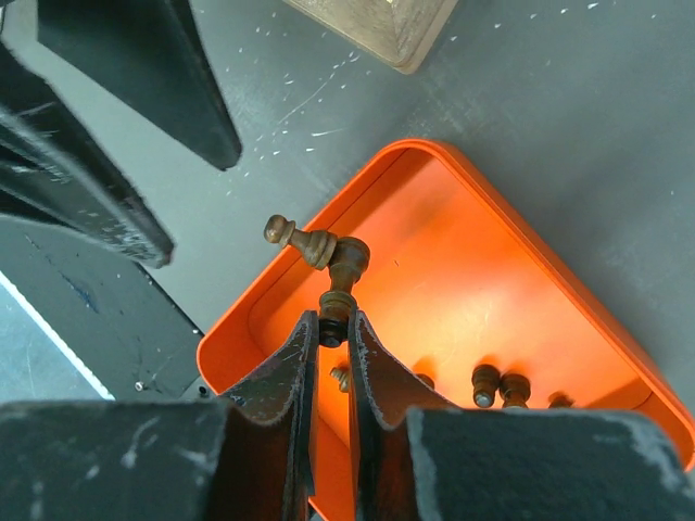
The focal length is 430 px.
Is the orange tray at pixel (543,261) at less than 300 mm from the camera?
Yes
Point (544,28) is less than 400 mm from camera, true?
Yes
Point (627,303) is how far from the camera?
Approx. 215 mm
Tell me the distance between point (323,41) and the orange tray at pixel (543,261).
Approx. 165 mm
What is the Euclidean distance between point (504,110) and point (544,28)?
Approx. 39 mm
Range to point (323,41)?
Approx. 234 mm
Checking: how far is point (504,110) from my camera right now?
Approx. 212 mm
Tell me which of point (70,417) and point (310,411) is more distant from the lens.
Point (310,411)
